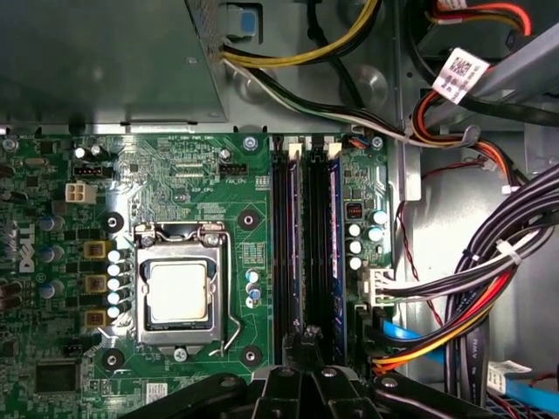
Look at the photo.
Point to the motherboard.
x=184, y=175
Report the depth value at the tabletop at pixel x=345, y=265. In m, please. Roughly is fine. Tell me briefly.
The camera can't see the tabletop from here.
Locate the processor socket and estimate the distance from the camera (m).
x=179, y=291, 0.19m
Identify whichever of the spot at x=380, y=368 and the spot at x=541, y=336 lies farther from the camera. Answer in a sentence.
Between the spot at x=541, y=336 and the spot at x=380, y=368, the one that lies farther from the camera is the spot at x=541, y=336.
